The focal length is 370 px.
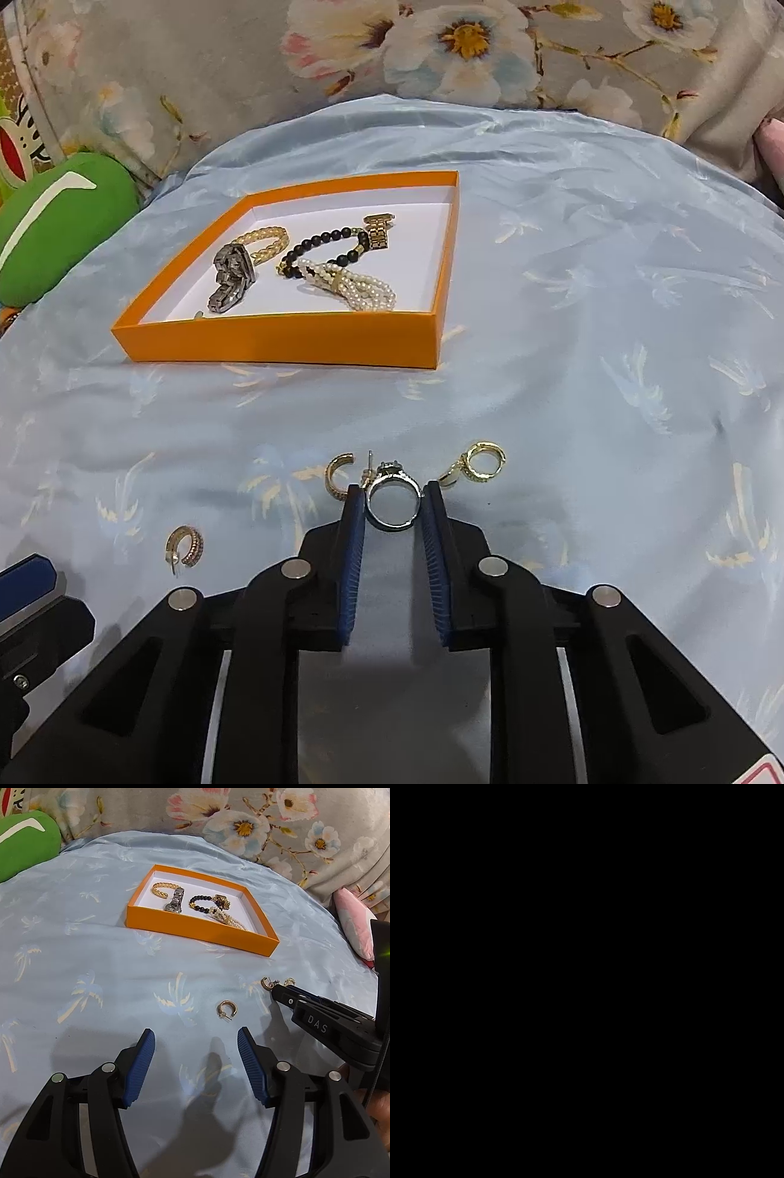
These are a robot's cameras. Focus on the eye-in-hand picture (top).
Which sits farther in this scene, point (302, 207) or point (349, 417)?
point (302, 207)

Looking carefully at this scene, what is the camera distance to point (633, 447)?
12.4 cm

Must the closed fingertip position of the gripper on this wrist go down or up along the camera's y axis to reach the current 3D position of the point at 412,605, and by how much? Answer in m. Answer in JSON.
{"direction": "down", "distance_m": 0.024}

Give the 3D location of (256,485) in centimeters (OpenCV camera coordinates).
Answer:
(-5.3, 3.6, 13.7)

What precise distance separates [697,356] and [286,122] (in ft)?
1.767

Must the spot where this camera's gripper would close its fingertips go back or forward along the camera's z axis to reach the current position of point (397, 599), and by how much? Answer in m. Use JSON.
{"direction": "back", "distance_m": 0.024}

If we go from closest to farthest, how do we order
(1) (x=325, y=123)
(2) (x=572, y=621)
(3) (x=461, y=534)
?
1. (2) (x=572, y=621)
2. (3) (x=461, y=534)
3. (1) (x=325, y=123)

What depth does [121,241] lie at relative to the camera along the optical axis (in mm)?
415

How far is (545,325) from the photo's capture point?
174mm

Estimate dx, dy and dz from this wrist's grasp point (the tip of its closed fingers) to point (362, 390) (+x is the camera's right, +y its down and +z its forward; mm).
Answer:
(-15, -42, 35)

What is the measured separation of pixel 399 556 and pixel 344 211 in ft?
0.958

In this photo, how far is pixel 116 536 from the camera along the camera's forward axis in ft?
0.412

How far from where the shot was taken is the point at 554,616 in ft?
0.206

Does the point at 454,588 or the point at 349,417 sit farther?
the point at 349,417

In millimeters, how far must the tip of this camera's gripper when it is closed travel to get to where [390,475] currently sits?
12

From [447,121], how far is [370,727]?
0.533 m

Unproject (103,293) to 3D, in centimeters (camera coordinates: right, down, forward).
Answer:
(-32.5, -11.5, 31.8)

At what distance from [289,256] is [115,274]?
28.0 centimetres

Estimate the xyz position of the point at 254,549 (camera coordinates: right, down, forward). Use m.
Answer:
(-0.049, 0.056, 0.120)

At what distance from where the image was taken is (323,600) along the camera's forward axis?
0.230 ft

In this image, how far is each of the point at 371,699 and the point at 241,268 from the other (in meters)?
0.252

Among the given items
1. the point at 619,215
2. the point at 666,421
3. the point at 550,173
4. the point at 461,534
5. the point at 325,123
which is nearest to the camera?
the point at 461,534

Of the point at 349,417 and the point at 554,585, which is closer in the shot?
the point at 554,585

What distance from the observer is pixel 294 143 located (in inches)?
16.55

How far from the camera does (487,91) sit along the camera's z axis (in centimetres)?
40.1

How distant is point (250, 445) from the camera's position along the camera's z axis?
150 millimetres

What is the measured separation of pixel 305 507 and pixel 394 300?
0.122m
